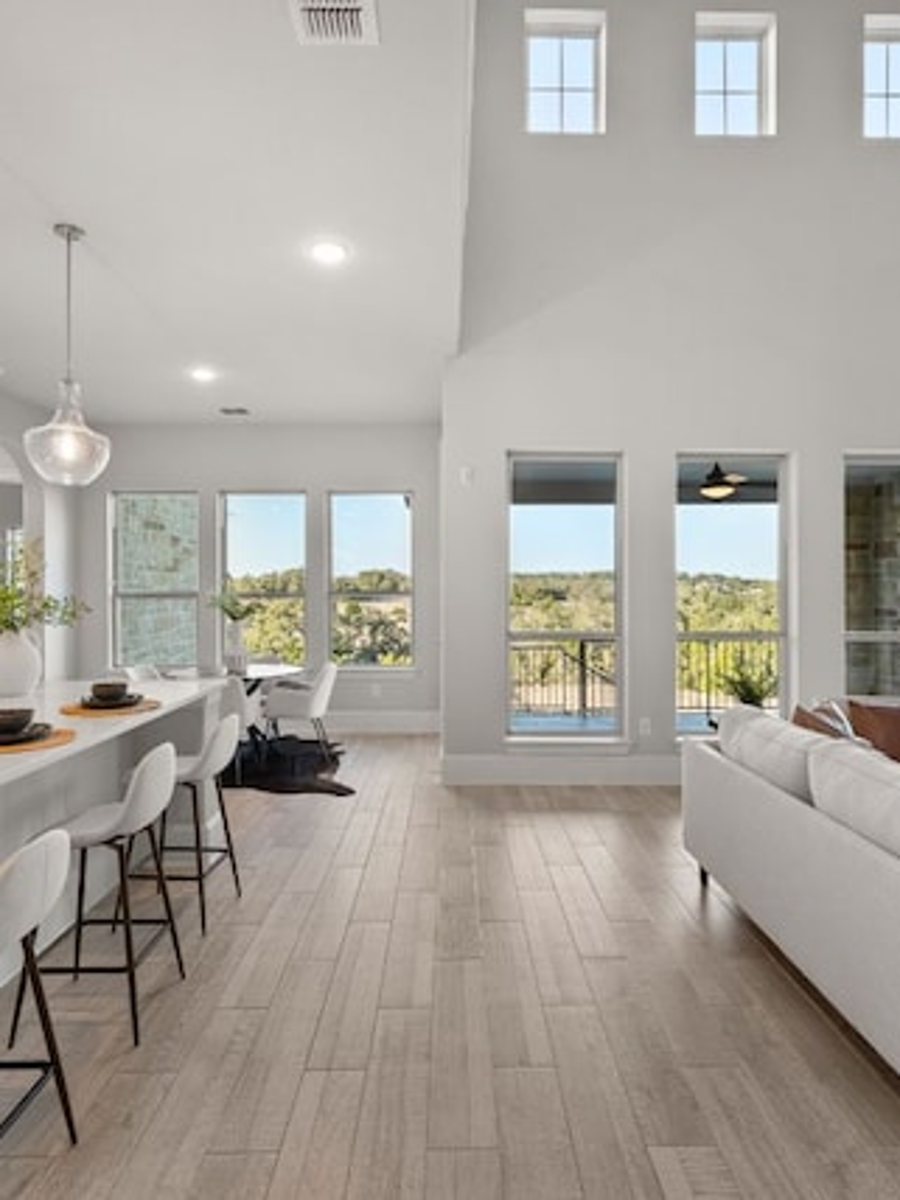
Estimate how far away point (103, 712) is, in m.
3.066
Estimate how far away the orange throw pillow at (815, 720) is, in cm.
372.8
